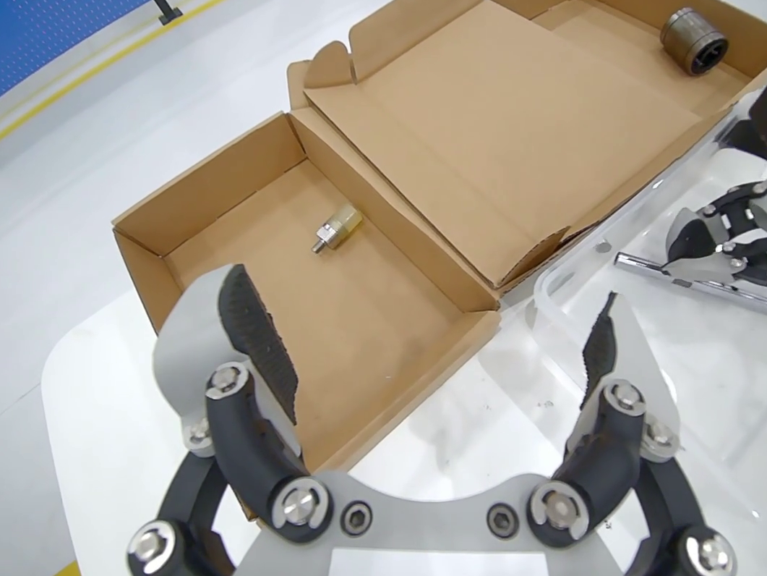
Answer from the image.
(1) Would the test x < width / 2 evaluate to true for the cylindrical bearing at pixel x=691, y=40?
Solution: No
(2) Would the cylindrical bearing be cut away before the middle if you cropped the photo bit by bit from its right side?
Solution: Yes
